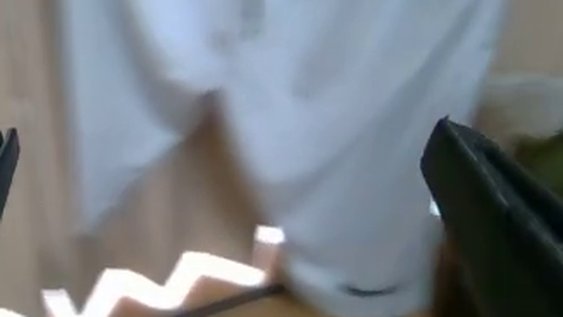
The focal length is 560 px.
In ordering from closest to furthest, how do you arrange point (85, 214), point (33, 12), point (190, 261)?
1. point (33, 12)
2. point (85, 214)
3. point (190, 261)

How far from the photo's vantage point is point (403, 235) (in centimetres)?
74.5

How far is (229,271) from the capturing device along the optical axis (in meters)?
1.154

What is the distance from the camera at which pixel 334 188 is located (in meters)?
0.710

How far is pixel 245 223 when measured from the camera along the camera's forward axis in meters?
1.081

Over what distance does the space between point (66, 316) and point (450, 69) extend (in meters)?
0.793

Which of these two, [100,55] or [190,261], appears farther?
[190,261]

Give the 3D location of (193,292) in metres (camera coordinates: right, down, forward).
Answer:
(-0.180, 0.269, 1.111)

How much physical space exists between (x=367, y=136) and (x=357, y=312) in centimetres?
31.7

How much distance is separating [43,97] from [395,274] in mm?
529

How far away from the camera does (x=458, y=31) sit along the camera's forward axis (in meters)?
0.565

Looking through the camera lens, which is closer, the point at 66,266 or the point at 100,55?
the point at 100,55

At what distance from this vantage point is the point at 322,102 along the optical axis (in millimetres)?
648

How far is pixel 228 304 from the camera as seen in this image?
1.104 m

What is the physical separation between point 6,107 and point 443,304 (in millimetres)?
876

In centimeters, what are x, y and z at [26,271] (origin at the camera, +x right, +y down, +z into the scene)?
(-43.4, 19.3, 88.9)

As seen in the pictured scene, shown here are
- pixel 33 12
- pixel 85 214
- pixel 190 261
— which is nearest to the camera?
pixel 33 12

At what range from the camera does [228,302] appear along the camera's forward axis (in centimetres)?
110.7

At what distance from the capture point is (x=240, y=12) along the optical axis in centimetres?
59.6

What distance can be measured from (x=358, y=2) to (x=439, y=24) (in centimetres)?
7.8

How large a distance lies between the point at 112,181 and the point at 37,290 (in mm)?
284

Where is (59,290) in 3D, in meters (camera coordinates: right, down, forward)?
(-0.397, 0.236, 0.944)
